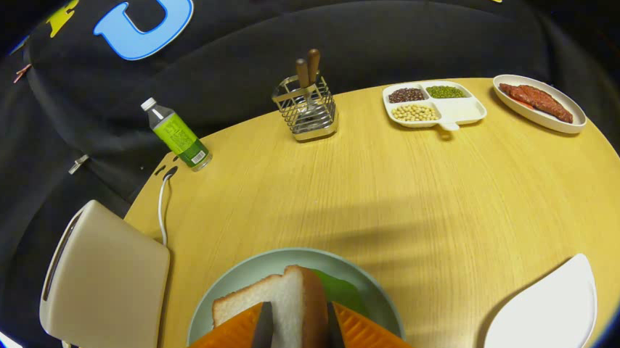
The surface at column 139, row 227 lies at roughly 43.1 cm from the camera.
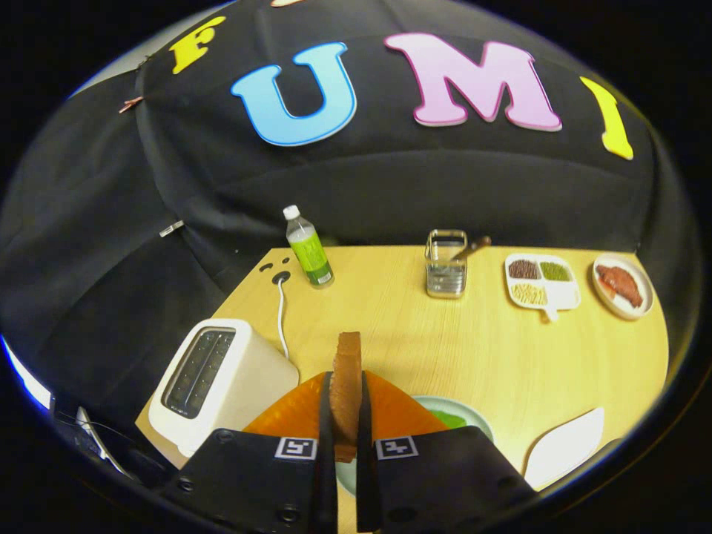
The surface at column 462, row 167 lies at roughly 46.8 cm from the camera.
